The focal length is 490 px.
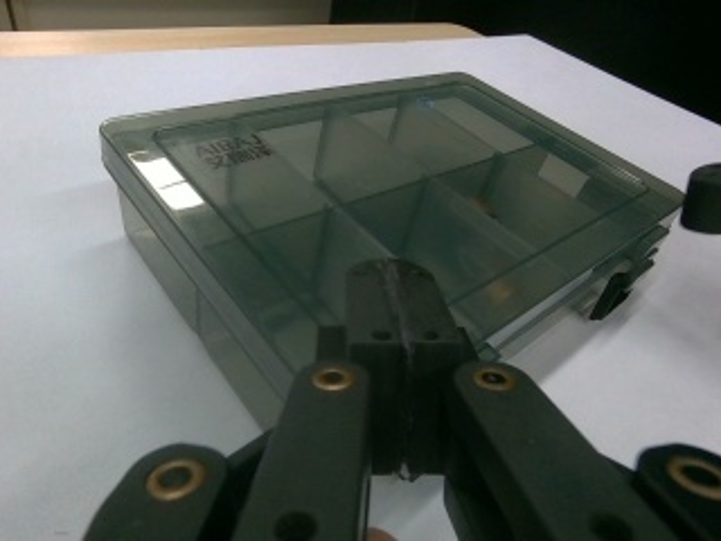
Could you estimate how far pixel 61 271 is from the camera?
0.168 m

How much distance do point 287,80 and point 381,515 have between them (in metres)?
0.285

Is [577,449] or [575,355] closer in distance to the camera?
[577,449]

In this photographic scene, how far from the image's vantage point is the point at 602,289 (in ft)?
0.652

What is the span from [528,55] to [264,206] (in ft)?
1.481

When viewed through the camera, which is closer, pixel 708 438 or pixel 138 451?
pixel 138 451

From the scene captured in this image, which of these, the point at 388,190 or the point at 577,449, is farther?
the point at 388,190

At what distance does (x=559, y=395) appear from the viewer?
7.03 inches

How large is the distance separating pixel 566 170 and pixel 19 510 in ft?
0.791

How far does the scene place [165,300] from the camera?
6.64 inches

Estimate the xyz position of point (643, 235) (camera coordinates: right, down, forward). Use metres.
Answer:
(0.108, -0.013, 0.192)

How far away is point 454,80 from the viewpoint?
26.5 centimetres

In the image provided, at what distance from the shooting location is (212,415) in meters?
0.142

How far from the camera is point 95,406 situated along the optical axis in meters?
0.135

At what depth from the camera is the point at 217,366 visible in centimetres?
15.3

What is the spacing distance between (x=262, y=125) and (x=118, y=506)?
0.173m

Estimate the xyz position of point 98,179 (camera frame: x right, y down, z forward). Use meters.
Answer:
(-0.116, -0.040, 0.210)
